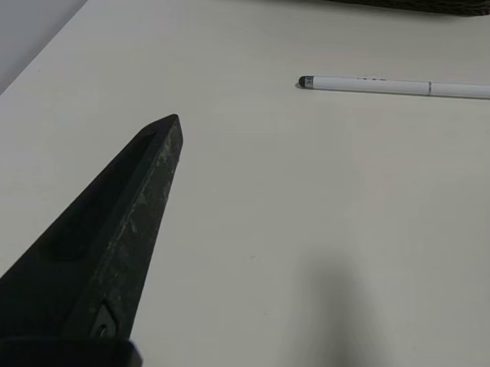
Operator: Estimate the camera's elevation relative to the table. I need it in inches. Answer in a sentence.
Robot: The camera is 8.6in above the table.
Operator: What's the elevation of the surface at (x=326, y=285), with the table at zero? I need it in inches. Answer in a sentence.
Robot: Measured up from the table, the surface at (x=326, y=285) is at 0.0in.
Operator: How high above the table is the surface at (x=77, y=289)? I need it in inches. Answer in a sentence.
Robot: Measured up from the table, the surface at (x=77, y=289) is at 6.2in.
